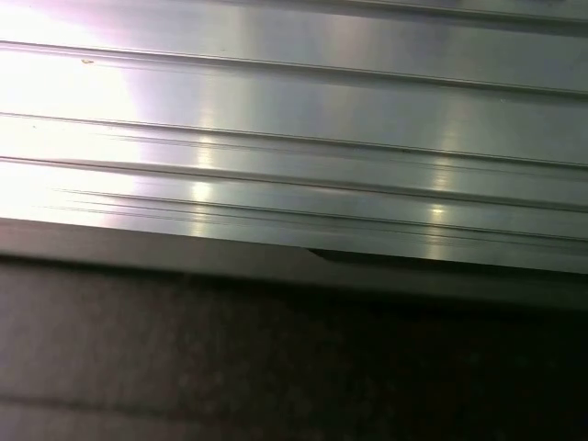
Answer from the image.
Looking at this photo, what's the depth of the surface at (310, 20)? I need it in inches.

The depth is 7.6 inches.

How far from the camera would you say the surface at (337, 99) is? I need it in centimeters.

About 19.1 centimeters from the camera.

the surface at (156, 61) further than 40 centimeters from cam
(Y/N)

N

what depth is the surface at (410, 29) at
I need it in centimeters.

Depth: 19.0 centimeters.

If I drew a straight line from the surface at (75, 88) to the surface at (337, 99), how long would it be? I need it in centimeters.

Close to 14.1 centimeters.

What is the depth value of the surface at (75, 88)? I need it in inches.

I'd say 7.6 inches.

